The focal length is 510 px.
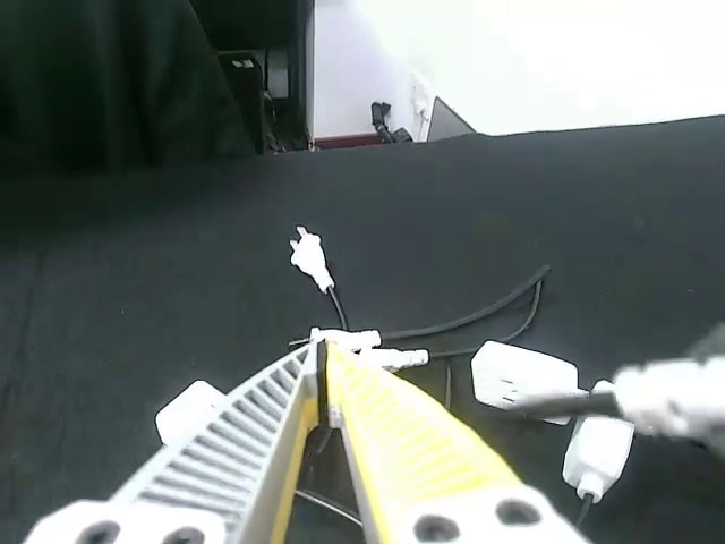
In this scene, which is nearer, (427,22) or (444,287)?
(444,287)

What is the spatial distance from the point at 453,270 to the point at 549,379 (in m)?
0.12

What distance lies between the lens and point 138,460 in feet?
0.80

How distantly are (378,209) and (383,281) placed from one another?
0.09 metres

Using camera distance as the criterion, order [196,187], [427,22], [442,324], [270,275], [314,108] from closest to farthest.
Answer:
1. [442,324]
2. [270,275]
3. [196,187]
4. [427,22]
5. [314,108]

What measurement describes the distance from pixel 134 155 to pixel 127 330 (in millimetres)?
199

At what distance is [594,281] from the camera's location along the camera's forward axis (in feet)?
1.19

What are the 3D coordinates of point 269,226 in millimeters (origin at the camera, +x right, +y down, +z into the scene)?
(-62, -31, 386)

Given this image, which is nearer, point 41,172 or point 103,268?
point 103,268

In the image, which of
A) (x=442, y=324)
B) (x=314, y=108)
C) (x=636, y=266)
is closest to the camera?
(x=442, y=324)

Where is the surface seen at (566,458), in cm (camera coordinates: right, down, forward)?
(10.5, 9.3, 25.1)

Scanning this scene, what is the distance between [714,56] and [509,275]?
61.2cm

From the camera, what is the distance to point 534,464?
25.5 centimetres

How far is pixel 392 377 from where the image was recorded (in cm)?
10.8

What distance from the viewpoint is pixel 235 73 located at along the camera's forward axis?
57.12 inches

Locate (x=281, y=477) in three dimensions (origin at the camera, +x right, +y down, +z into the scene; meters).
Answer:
(-0.013, 0.039, 0.094)

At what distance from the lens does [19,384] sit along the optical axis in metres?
0.27

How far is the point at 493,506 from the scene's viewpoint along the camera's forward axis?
74 mm

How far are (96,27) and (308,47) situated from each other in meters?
1.22

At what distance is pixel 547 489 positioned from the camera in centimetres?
24.5

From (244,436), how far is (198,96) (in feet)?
1.30

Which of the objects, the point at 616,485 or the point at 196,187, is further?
the point at 196,187

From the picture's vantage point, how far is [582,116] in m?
0.94
